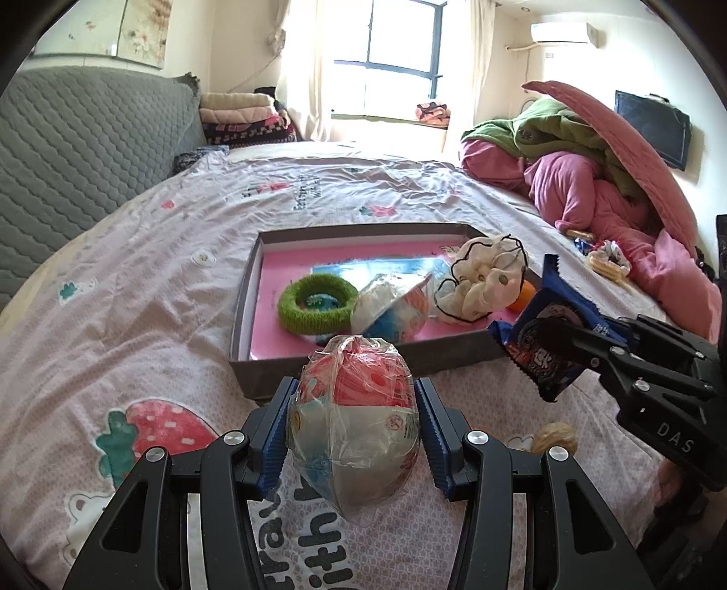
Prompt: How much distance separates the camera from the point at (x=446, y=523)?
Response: approximately 11.8 centimeters

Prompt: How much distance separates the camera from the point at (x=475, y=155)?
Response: approximately 86.2 centimeters

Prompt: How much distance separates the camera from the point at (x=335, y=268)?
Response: approximately 31.6 centimeters

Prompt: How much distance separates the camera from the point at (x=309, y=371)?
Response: approximately 9.7 centimeters

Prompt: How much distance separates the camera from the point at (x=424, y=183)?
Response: approximately 68.6 centimeters

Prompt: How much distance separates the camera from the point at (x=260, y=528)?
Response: approximately 10.8 centimeters

